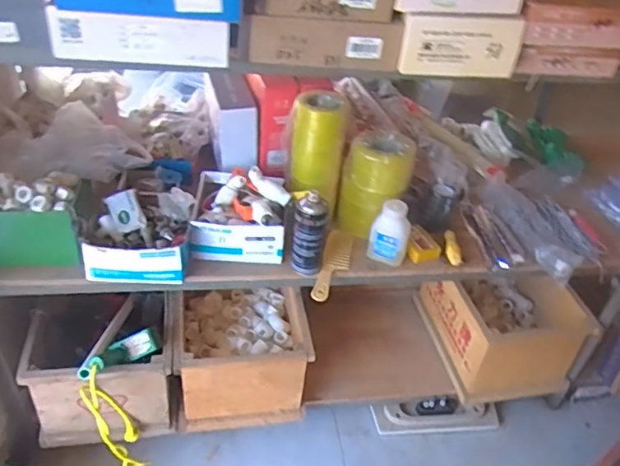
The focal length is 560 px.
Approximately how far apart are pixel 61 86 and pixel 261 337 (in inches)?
32.72

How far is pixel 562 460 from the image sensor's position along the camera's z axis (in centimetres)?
156.4

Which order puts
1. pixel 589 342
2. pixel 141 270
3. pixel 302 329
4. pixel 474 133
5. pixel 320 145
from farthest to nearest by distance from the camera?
pixel 474 133
pixel 589 342
pixel 302 329
pixel 320 145
pixel 141 270

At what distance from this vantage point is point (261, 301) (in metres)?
1.624

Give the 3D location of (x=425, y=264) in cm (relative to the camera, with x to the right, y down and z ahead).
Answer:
(26.2, 7.2, 126.4)

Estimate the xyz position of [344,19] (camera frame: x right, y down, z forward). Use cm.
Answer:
(5.2, -31.8, 83.2)

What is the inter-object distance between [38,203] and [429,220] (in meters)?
0.855

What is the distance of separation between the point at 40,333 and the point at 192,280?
421 mm

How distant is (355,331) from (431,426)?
13.45 inches

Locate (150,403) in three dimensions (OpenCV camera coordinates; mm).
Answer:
(-376, 403, 1317)

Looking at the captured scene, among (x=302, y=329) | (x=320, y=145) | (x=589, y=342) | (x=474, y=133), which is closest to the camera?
(x=320, y=145)

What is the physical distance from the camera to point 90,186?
127.8 centimetres

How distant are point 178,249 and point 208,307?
516 millimetres

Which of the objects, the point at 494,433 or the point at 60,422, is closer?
the point at 60,422

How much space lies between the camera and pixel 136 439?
4.437ft

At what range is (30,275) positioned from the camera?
1.097 metres

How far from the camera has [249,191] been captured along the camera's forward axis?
1279mm

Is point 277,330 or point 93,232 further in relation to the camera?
point 277,330

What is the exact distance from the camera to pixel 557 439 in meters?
1.618

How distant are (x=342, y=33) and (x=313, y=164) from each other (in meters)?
0.443

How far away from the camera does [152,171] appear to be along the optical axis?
1345 mm

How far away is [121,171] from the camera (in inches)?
50.60

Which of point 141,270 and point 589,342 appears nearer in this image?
point 141,270
